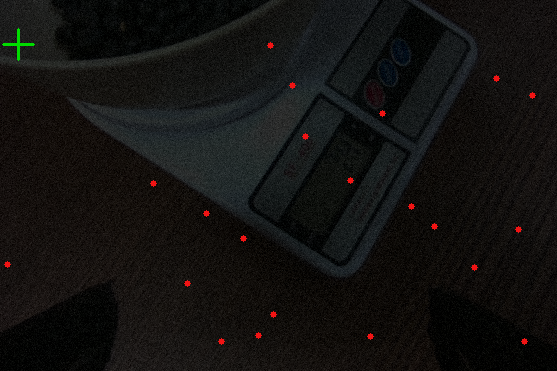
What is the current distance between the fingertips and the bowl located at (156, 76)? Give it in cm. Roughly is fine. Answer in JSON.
{"estimate_cm": 7}
